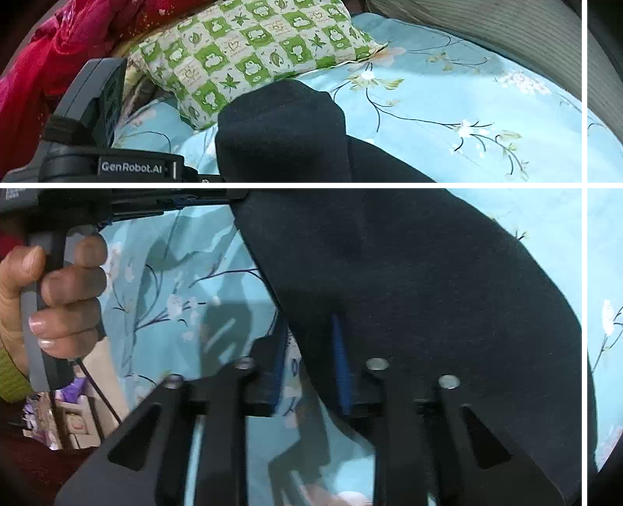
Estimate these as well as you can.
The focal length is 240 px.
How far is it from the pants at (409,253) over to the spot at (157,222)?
That's roughly 265 mm.
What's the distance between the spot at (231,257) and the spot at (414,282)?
Roughly 138 mm in a straight line.
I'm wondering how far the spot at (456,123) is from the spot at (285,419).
It comes to 308 mm.
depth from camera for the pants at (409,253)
Around 134 mm.
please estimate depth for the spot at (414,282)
The camera is 128 mm from the spot at (414,282).
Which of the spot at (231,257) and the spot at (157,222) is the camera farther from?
Probably the spot at (157,222).
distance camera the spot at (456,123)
About 189 mm from the camera.
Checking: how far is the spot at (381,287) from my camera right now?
That's 133 mm.
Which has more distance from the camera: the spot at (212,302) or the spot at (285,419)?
Farther: the spot at (212,302)
